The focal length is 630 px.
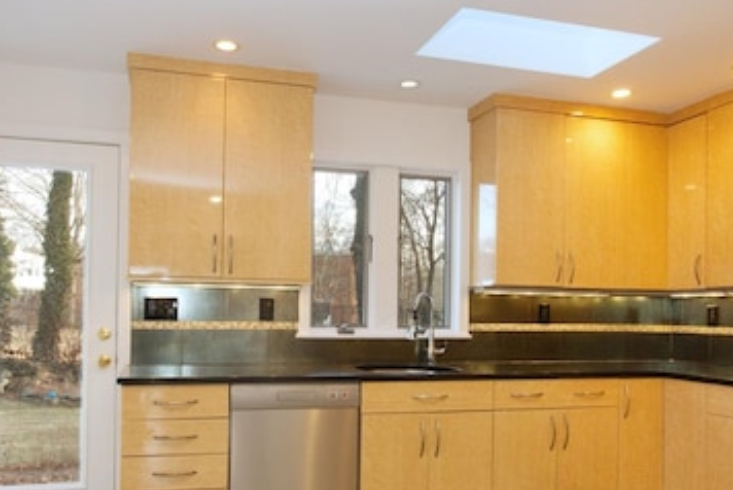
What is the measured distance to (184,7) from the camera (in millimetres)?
2725

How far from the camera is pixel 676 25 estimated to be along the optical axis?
2921 millimetres

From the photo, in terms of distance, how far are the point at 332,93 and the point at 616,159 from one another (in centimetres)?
176

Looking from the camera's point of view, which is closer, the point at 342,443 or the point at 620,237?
the point at 342,443

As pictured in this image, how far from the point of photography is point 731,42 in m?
3.08

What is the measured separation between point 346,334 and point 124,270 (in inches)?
50.8

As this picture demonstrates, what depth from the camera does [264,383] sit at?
9.51 ft

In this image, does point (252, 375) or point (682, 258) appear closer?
point (252, 375)

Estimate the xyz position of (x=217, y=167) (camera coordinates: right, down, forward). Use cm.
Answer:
(-77, -39, 326)

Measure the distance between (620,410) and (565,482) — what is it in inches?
20.2

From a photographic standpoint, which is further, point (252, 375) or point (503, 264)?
point (503, 264)

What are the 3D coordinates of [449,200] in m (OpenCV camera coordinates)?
(0.52, -0.26, 4.06)

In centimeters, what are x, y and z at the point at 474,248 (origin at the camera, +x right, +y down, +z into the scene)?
(65, 3, 387)

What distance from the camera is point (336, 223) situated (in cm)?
384

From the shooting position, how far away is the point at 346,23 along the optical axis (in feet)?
9.45

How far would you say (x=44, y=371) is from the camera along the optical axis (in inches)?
126

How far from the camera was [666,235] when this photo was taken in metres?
4.03

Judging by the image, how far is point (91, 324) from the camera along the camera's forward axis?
3255mm

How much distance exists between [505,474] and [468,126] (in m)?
2.10

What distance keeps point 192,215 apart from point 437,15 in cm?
149

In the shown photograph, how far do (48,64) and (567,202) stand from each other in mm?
2978
